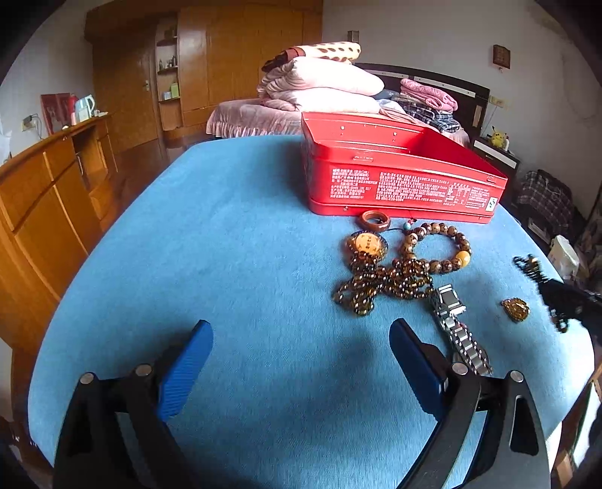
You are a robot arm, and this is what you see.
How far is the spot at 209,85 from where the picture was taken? Somewhere near 92.4 in.
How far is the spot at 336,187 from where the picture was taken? Somewhere near 7.7 in.
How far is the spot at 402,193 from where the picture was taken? Somewhere near 7.9 in.
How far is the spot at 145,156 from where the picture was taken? Somewhere near 86.5 in.
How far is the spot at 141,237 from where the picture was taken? Somewhere near 7.4 in.
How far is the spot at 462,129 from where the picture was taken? Somewhere near 62.1 in.
